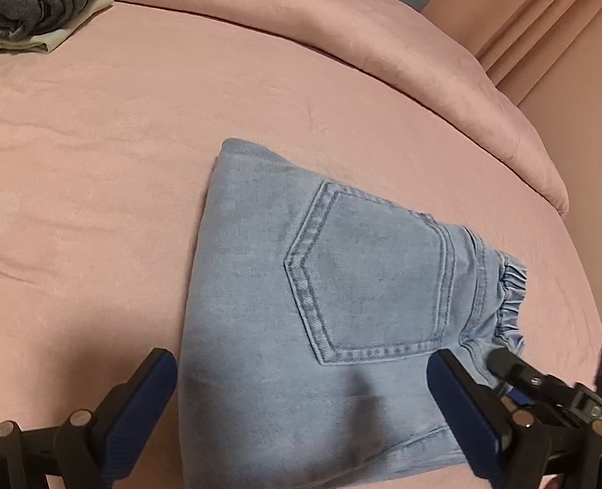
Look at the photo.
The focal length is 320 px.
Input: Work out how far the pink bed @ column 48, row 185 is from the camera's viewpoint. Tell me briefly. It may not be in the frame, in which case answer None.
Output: It's roughly 13.4 centimetres from the lens.
